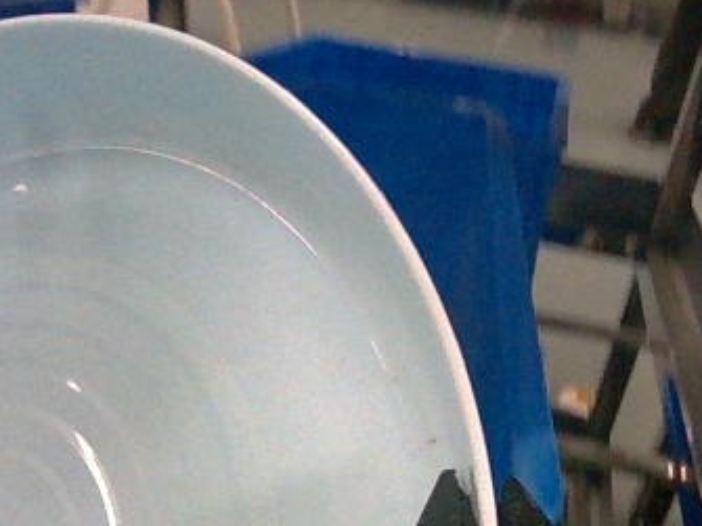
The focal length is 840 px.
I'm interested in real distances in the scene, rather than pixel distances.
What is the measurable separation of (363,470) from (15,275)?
0.237 ft

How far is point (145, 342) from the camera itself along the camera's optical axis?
0.134m

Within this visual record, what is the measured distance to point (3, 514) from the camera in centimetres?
13.5

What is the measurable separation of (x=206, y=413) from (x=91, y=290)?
31 mm

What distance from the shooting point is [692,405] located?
2.262 feet

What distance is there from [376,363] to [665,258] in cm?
94.0

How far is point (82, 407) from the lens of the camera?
0.446ft

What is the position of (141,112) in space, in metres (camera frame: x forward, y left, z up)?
(0.135, 0.033, 0.023)

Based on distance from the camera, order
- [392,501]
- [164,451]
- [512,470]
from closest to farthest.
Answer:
[392,501]
[164,451]
[512,470]

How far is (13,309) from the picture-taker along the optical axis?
145mm

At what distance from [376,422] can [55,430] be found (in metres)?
0.057

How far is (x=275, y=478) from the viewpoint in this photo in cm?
11.7

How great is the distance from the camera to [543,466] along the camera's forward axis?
0.238 meters

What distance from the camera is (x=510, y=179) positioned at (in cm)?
52.6

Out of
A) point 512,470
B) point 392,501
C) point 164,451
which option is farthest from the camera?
point 512,470

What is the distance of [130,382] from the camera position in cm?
13.3

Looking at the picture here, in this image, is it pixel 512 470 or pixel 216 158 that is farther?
pixel 512 470

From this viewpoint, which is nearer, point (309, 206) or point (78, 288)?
point (309, 206)

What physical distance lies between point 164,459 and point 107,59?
0.200 feet

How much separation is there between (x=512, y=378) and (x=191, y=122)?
202mm

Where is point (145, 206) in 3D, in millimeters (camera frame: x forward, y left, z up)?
(138, 33, 9)

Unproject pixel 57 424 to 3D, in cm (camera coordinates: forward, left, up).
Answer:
(13.7, 4.7, -2.6)

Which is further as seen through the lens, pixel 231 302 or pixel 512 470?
pixel 512 470
